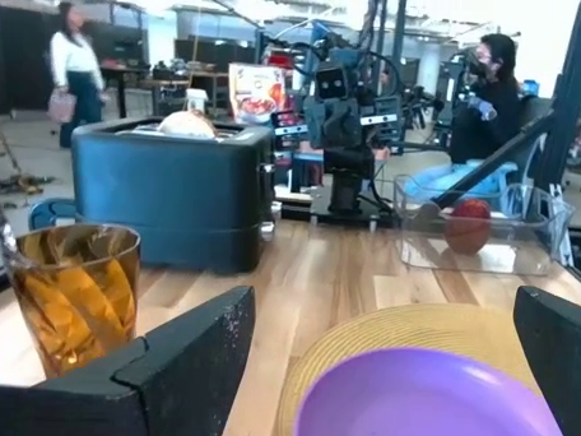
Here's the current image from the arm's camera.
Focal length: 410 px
1. fingertips to the plate at (433, 402), full move in tool frame pls
[mm] Don't use digits.
Fifty-six millimetres right, one hundred ninety-four millimetres down and one hundred seventy-eight millimetres forward
